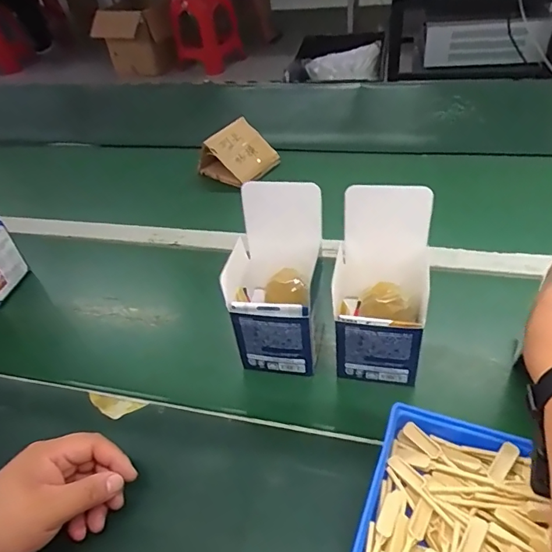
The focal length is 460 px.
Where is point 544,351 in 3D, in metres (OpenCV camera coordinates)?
(0.188, 0.053, 0.325)

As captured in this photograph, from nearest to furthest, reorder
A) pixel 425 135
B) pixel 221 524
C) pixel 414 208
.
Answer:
pixel 221 524
pixel 414 208
pixel 425 135

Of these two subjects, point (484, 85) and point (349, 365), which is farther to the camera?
point (484, 85)

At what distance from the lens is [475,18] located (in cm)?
190.8

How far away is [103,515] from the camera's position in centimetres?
39.8

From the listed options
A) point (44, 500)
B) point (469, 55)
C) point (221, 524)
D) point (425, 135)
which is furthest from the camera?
point (469, 55)

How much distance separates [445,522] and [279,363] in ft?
0.692

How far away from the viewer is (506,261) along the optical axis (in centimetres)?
60.4

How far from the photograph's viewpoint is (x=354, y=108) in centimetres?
108.7

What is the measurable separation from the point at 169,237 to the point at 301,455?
0.400m

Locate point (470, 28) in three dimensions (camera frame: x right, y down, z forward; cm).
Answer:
(81.2, -103.6, 194.0)

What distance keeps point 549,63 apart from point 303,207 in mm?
2151

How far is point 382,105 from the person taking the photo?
3.472 feet

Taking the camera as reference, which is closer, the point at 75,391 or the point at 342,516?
the point at 342,516

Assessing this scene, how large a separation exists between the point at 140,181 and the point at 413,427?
1031 mm

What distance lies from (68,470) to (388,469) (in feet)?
0.898

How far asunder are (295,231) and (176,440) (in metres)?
0.240

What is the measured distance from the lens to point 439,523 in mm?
361

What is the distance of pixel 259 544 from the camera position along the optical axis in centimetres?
38.5

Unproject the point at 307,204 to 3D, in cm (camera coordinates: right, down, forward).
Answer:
(3.1, -7.0, 45.6)

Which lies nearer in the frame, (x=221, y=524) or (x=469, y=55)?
(x=221, y=524)

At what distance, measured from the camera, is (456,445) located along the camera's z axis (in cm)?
40.0

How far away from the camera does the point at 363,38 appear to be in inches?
103.10
